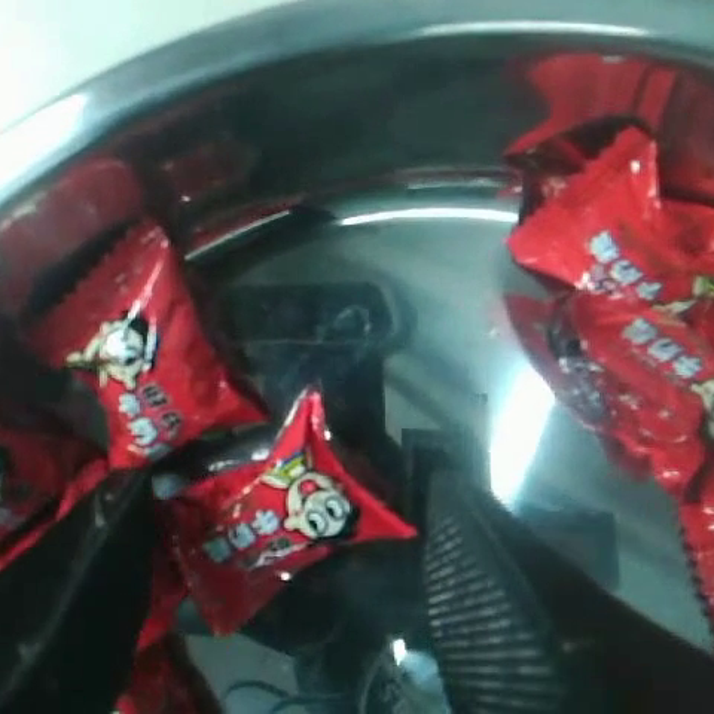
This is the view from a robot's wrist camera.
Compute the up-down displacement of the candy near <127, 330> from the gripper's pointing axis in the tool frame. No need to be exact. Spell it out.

Up three centimetres

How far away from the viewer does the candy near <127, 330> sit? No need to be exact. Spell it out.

Eleven centimetres

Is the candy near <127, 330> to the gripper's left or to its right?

Left

